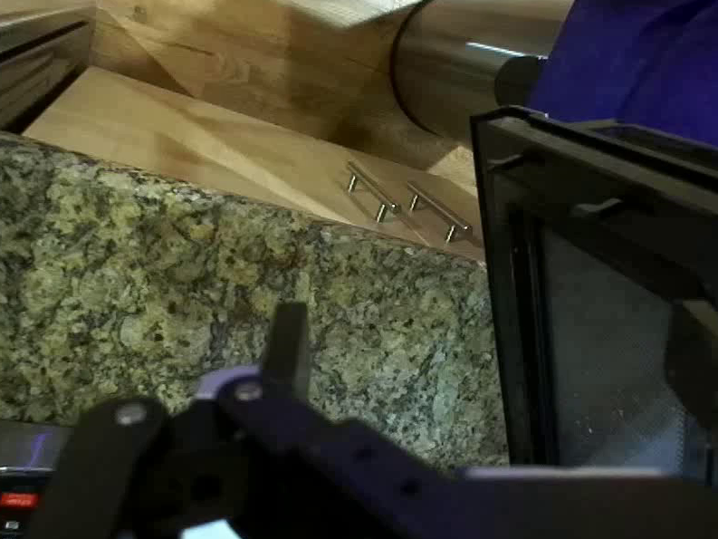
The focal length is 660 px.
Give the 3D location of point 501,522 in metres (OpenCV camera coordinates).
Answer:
(0.016, 0.029, 0.076)

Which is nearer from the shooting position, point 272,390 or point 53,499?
point 53,499

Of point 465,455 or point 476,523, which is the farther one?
point 465,455

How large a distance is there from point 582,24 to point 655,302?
450mm

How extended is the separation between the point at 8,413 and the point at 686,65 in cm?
63.1

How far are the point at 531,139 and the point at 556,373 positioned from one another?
19.2cm

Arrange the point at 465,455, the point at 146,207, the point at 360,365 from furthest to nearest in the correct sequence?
the point at 465,455
the point at 360,365
the point at 146,207

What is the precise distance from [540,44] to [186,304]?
57.0 centimetres

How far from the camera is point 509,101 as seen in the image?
844 millimetres

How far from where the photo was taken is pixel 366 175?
0.89m

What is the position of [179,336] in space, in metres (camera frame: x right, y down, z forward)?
(-0.136, 0.051, 0.506)

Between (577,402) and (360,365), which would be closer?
(577,402)

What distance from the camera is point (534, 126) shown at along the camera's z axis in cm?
43.6

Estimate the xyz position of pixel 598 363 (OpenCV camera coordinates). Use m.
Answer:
(0.157, 0.062, 0.434)

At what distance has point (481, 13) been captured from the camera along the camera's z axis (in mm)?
1041

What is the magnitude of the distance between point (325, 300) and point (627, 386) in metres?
0.23

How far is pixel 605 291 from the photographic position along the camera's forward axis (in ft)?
1.30

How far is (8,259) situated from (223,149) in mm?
368

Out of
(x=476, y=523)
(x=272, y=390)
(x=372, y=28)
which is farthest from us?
(x=372, y=28)

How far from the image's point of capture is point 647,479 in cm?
9.7

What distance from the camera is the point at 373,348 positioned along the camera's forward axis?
1.826 ft

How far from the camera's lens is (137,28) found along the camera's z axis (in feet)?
3.89

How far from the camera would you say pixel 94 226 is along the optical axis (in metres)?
0.46
